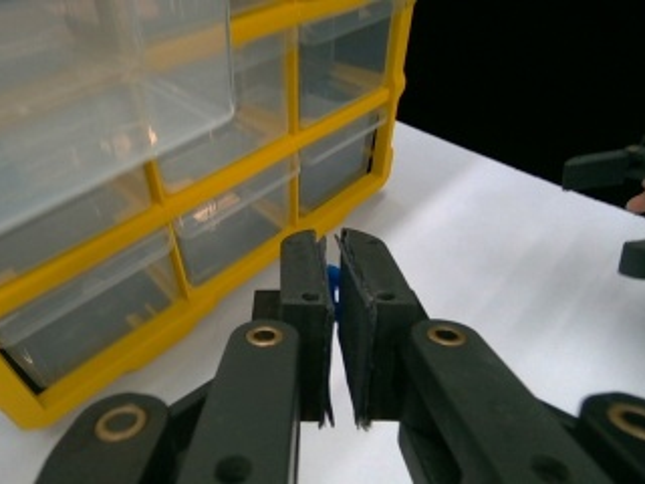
**What is the distance between the camera and the point at x=55, y=105?**
0.118 meters

**What is the distance between the camera and the point at x=15, y=357?**
0.244 meters

**What is the distance between the camera and the point at x=301, y=311?**
0.076 meters

**What is the distance between the camera and the point at x=603, y=370?**
0.339 meters

**What is the distance between the camera and the point at x=59, y=313?**
0.239 meters

**What is the distance between the camera and the point at x=182, y=315?**
0.326 meters

**Kindly provide the distance between the point at x=301, y=311 and the point at x=182, y=315.**
0.274 meters

**Please report the distance between the lens and the point at x=23, y=243.**
0.217 meters

